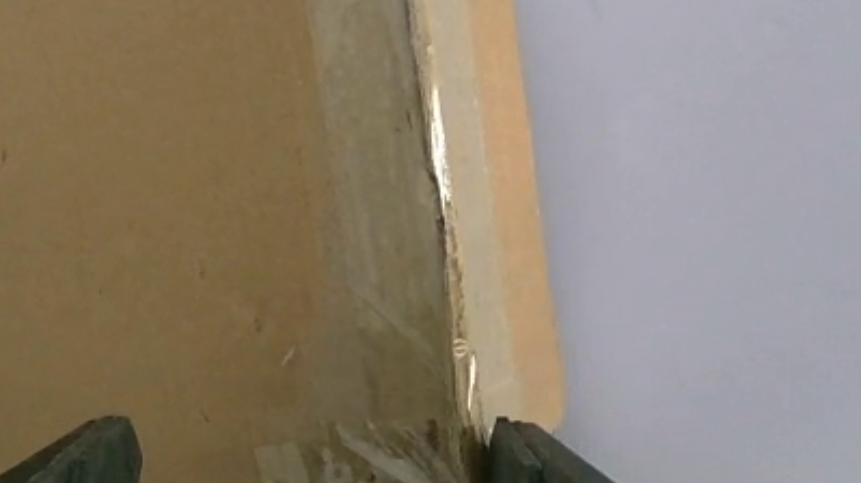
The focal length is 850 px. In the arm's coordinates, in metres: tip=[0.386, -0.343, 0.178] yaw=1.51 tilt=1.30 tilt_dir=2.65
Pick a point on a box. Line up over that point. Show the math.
Box: at (156, 91)
Where the gripper would land: (309, 440)
Error right in the image ≈ -0.016 m
Error up in the image ≈ 0.067 m
Image right, in the arm's axes = (cos(yaw), sin(yaw)) = (cos(1.51), sin(1.51)) = (0.061, 0.998)
Image up, in the arm's axes = (-sin(yaw), cos(yaw)) = (-0.998, 0.061)
Move = error right × image right + error up × image up = -0.016 × (0.061, 0.998) + 0.067 × (-0.998, 0.061) = (-0.068, -0.012) m
New position = tip + move = (0.386, -0.343) + (-0.068, -0.012) = (0.318, -0.355) m
Length of the move = √((-0.068)² + (-0.012)²) = 0.069 m
Lined up before the move (within 0.02 m)? 0.069 ≥ 0.02, so no
